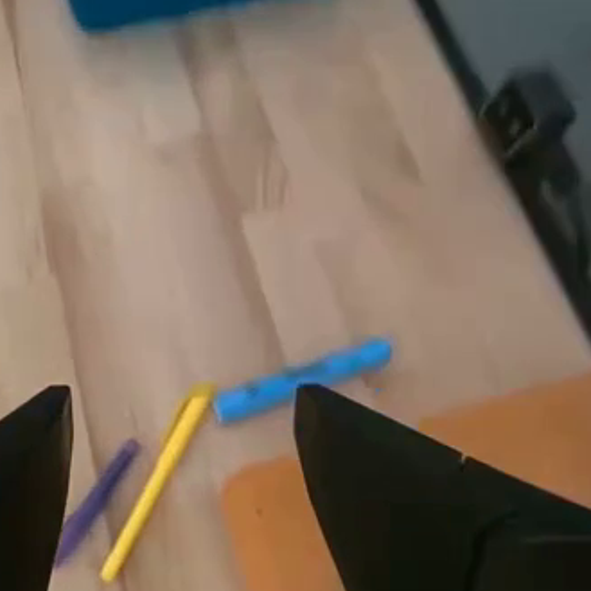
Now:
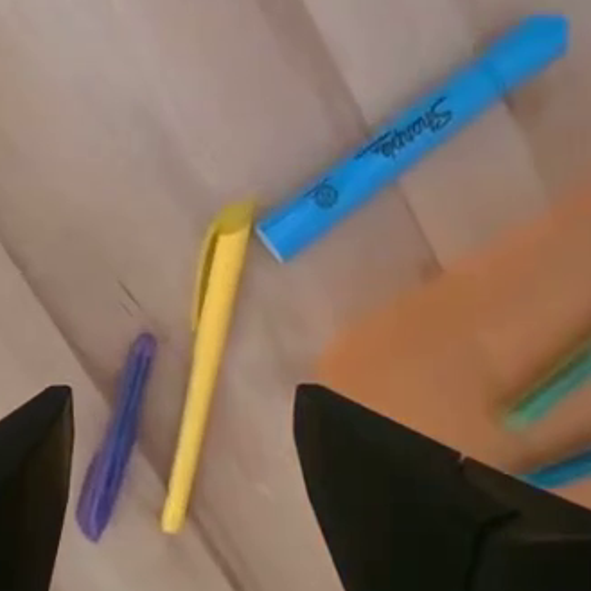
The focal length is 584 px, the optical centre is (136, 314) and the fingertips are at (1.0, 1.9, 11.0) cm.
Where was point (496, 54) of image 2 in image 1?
[356, 349]
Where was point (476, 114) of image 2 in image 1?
[342, 375]
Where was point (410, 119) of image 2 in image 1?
[304, 365]
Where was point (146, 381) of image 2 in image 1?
[123, 471]
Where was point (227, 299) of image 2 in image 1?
[186, 434]
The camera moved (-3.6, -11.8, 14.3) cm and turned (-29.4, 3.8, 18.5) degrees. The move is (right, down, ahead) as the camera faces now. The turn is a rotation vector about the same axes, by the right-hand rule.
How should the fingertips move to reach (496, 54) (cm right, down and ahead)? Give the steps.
In image 1: (356, 349)
Lens distortion: small
Without the rotation = (356, 349) rotated by (29.4, -3.8, -18.5) degrees = (287, -41)
Disparity in x = 287 - 496 = -209 px
Pixels from centre = 287 - 136 = 151 px
Depth = (focal length * move right - pixels from centre * move ahead) / disparity = (584 * (-3.6) - 151 * 14.3) / (-209) = (-2102.4 - 2159.3) / (-209) = -4261.7 / (-209) = 20.4 cm
Right of the camera ≈ 12.8 cm
Down from the camera ≈ -9.2 cm
From the fingertips = (right, down, depth) - fingertips = (12.8, -9.2, 20.4) - (1.0, 1.9, 11.0) = (11.8, -11.1, 9.4) cm
Between the fingers? no
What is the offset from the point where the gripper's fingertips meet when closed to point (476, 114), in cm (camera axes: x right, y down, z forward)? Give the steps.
In image 1: (342, 375)
Lens distortion: small
Without the rotation = (342, 375) rotated by (29.4, -3.8, -18.5) degrees = (277, -4)
Disparity in x = 277 - 476 = -199 px
Pixels from centre = 277 - 136 = 141 px
Depth = (focal length * move right - pixels from centre * move ahead) / disparity = (584 * (-3.6) - 141 * 14.3) / (-199) = (-2102.4 - 2016.3) / (-199) = -4118.7 / (-199) = 20.7 cm
Right of the camera ≈ 12.2 cm
Down from the camera ≈ -7.2 cm
From the fingertips = (right, down, depth) - fingertips = (12.2, -7.2, 20.7) - (1.0, 1.9, 11.0) = (11.2, -9.1, 9.7) cm
Between the fingers? no
